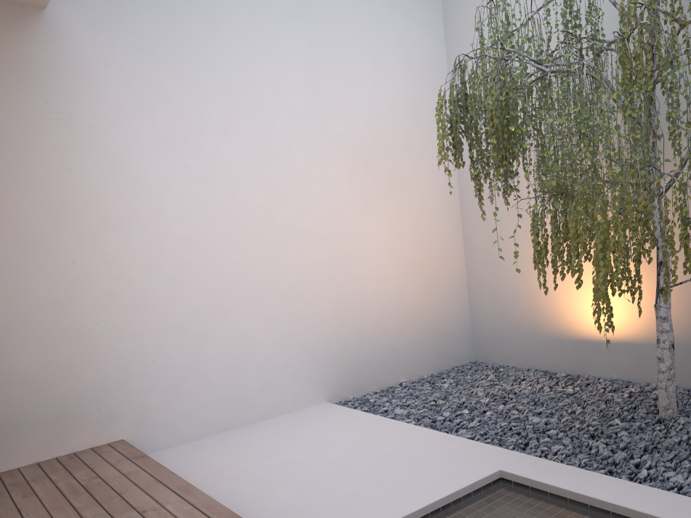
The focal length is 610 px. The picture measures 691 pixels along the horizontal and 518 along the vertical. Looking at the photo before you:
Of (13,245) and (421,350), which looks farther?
(421,350)

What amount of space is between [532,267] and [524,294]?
9.9 inches

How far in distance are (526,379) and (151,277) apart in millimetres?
2670

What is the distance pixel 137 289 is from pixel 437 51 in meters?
3.01

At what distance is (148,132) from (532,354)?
3120mm

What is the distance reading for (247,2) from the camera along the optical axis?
461 cm

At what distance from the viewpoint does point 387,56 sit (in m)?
5.14

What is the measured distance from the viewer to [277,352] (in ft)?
15.1

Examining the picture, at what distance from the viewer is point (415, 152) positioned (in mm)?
5244

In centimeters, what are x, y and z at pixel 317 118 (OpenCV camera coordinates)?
(-20, -102, 482)

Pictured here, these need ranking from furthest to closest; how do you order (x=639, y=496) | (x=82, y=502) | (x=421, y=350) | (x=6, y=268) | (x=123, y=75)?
(x=421, y=350) → (x=123, y=75) → (x=6, y=268) → (x=82, y=502) → (x=639, y=496)

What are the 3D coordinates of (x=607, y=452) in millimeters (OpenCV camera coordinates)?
(1294, 971, 2800)

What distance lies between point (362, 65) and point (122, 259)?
87.4 inches

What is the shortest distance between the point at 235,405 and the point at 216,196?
1.39 m

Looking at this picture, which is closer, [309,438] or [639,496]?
[639,496]

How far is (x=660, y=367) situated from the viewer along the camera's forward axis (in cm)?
315

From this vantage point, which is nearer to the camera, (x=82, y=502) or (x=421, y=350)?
(x=82, y=502)

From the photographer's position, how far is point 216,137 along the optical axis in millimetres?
4466

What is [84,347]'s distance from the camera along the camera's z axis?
13.3ft

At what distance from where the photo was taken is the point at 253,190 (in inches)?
180

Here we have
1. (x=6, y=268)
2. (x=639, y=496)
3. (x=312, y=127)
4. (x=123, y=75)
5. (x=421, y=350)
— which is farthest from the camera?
(x=421, y=350)

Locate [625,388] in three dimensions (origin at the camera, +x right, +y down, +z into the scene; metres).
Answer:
(1.88, 0.88, 3.82)

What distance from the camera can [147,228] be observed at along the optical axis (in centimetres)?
425
